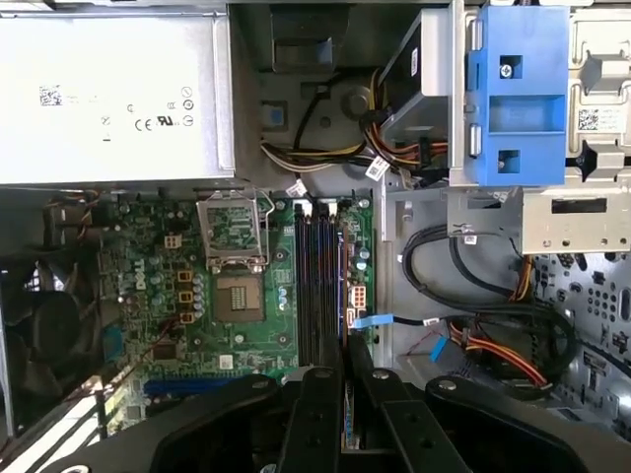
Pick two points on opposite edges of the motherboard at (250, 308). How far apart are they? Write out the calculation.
Real size: about 22.0 cm
Edges: (121, 315), (373, 302)
Size in the image = sqrt((373 - 121)^2 + (315 - 302)^2) = 252 px
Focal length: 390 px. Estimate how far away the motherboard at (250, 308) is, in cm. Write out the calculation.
Distance from the camera = focal length * real size / size in the image = 390 * 22.0 / 252 = 34.0 cm
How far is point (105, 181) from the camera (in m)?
0.191
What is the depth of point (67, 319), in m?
0.249
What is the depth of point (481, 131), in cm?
18.4
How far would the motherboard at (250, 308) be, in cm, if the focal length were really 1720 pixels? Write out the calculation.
Distance from the camera = focal length * real size / size in the image = 1720 * 22.0 / 252 = 150.2 cm
